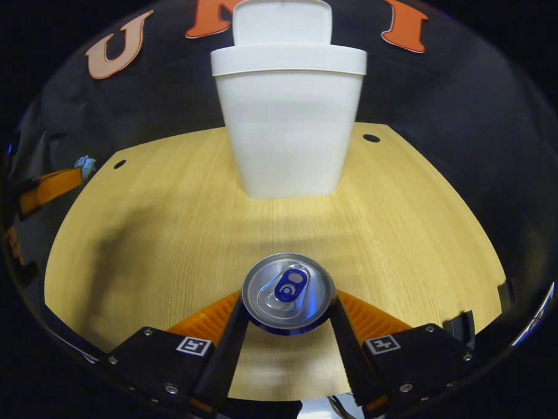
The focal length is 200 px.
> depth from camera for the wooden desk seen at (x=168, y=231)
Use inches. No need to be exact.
11
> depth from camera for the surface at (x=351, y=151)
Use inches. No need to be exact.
17
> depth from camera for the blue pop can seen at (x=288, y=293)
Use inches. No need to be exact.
5
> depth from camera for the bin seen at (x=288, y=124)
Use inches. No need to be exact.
9
